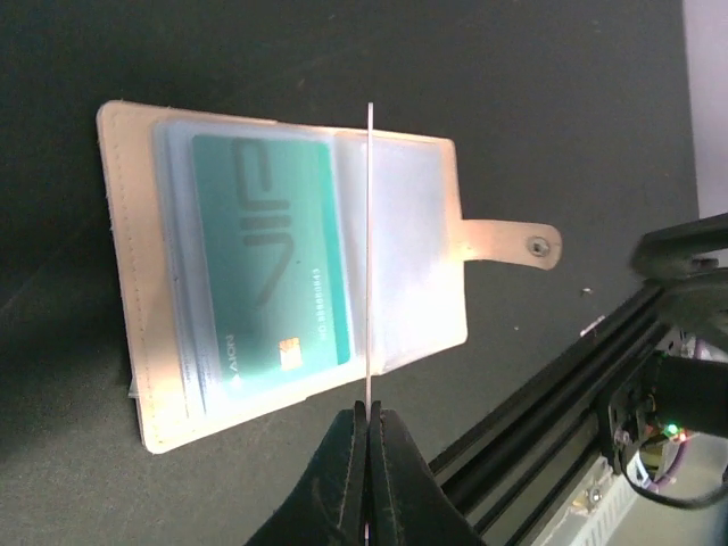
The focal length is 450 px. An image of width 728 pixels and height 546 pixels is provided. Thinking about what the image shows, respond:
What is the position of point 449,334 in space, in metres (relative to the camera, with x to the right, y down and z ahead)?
(0.042, 0.029, 0.224)

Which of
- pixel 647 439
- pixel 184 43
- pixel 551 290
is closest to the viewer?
pixel 184 43

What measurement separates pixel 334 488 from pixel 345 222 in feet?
0.41

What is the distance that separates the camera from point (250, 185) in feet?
0.48

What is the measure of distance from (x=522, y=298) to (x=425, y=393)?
0.10 metres

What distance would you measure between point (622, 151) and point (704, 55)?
311 millimetres

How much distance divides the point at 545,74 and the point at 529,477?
262 millimetres

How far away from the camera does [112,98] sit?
0.13 meters

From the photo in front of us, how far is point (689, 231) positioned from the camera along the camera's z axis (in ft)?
0.49

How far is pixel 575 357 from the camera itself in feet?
1.06

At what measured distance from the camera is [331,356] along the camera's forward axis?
0.558 feet

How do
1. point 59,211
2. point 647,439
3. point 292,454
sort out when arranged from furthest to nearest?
point 647,439, point 292,454, point 59,211

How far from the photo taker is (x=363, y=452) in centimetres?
7.3

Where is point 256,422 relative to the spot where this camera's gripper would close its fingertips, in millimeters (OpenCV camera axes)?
(-39, 19, 63)

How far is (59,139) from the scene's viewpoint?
4.75 inches

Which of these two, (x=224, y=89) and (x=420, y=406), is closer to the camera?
(x=224, y=89)

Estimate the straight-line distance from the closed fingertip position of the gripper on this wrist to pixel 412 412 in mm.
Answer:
122

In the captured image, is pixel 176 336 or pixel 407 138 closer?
pixel 176 336

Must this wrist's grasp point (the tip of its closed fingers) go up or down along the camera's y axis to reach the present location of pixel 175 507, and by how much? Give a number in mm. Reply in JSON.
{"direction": "down", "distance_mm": 41}

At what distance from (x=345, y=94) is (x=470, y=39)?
0.333 ft

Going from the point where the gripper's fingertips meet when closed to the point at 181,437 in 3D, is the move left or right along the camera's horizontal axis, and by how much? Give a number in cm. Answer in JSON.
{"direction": "left", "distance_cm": 5.8}

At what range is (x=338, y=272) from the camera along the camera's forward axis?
172mm

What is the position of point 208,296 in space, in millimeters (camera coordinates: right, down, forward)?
(-49, 6, 139)

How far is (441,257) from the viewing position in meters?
0.22

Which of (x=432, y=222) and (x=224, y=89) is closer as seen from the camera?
(x=224, y=89)

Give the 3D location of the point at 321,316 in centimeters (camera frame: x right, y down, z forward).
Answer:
(-1.6, 1.5, 16.6)

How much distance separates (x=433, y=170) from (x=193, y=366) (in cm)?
13.9
